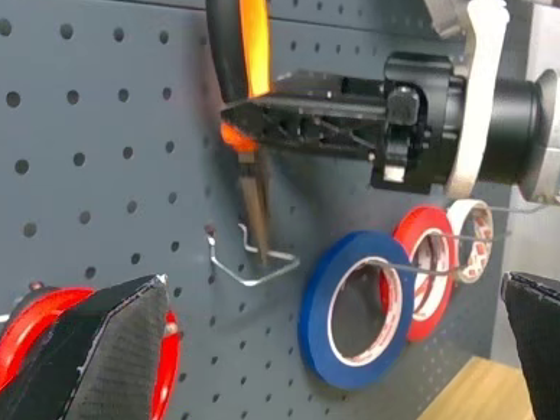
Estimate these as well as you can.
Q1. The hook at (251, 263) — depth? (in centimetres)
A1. I'd estimate 32.9 centimetres.

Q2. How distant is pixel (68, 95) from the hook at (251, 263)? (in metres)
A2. My estimate is 0.141 metres.

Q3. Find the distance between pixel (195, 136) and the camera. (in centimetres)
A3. Close to 28.8 centimetres.

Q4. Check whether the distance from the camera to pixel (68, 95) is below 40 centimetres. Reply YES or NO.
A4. YES.

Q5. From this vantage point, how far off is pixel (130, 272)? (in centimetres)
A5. Around 26.8 centimetres.

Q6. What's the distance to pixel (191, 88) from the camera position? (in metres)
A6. The depth is 0.282 metres.

